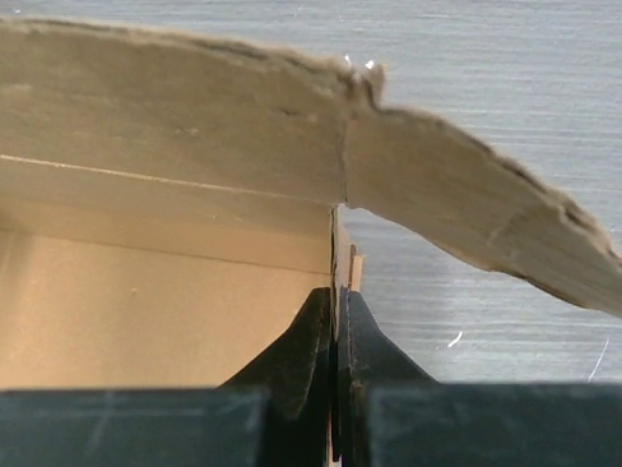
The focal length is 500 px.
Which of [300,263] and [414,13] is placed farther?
[414,13]

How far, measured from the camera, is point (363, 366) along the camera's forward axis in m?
0.087

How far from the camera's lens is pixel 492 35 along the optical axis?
38.0cm

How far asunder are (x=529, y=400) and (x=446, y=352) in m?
0.296

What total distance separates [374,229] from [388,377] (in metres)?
0.261

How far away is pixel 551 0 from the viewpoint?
0.387m

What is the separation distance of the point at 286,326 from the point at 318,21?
237 mm

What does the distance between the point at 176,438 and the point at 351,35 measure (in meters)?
0.393

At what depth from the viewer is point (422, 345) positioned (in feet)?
1.033

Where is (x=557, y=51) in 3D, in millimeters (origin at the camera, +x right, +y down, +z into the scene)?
(190, -140, 373)

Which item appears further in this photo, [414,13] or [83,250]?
[414,13]

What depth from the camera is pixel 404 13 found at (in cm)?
39.0

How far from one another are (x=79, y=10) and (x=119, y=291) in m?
0.236

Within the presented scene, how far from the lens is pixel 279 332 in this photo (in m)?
0.315

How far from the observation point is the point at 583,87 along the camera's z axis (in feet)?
1.190

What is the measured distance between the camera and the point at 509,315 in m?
0.317

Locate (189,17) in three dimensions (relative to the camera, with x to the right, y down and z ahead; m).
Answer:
(-0.095, -0.170, 0.399)

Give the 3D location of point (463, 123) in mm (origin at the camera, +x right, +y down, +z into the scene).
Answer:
(111, -80, 359)

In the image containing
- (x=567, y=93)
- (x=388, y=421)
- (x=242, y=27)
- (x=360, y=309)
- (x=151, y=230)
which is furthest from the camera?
(x=242, y=27)

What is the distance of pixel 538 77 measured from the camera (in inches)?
14.46

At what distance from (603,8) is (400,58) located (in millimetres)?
170

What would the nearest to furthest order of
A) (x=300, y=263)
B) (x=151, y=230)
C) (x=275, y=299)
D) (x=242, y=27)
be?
(x=151, y=230) < (x=300, y=263) < (x=275, y=299) < (x=242, y=27)
